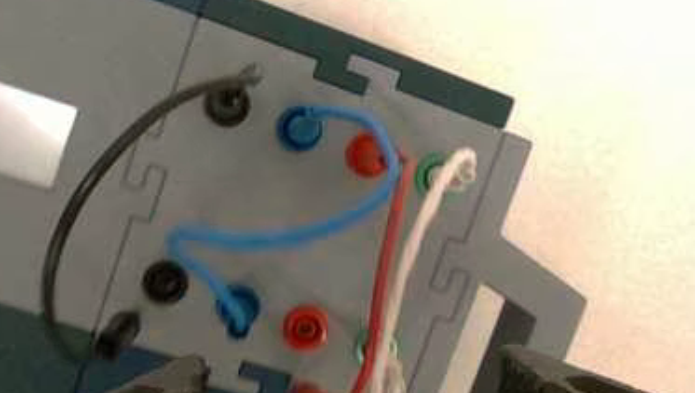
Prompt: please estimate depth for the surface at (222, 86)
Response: 23.1 cm

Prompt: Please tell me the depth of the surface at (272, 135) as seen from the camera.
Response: 24.1 cm

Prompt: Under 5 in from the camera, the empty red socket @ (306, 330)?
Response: No

